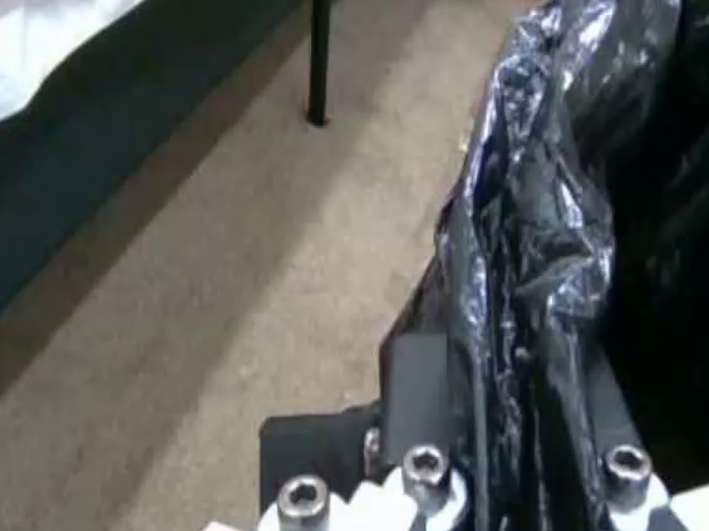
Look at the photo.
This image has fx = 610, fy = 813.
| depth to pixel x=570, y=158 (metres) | 0.112 |
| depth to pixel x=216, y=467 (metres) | 0.557 |
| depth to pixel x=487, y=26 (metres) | 1.207 |
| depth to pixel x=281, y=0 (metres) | 0.637 |
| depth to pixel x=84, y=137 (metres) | 0.399 |
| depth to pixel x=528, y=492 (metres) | 0.092 |
